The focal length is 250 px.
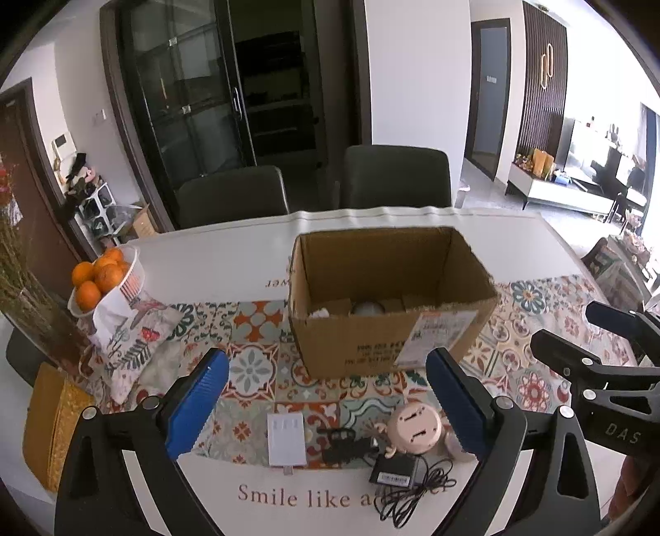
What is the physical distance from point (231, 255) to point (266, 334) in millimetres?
252

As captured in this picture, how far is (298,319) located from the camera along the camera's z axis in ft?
0.820

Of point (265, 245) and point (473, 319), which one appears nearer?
point (473, 319)

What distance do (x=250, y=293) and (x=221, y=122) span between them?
53.34 inches

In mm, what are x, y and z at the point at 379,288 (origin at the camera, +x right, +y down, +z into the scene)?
(88, 14, 426)

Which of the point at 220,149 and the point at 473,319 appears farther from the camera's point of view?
the point at 220,149

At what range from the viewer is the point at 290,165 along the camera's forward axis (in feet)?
9.314

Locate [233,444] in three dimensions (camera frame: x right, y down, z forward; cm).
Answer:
(-13.3, 23.4, 28.9)

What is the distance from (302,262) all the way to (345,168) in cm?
54.0

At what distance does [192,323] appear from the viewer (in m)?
0.444

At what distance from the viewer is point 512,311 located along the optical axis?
398 mm

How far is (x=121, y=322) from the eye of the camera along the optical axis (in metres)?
0.352

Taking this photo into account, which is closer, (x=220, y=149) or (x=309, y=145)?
(x=220, y=149)

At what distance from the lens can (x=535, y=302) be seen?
1.323 feet

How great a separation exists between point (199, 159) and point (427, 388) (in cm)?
177.1

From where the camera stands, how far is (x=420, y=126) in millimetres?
1188

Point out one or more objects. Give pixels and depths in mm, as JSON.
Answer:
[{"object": "patterned tile runner", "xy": [256, 371], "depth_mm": 371}]

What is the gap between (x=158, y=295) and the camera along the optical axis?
0.505m
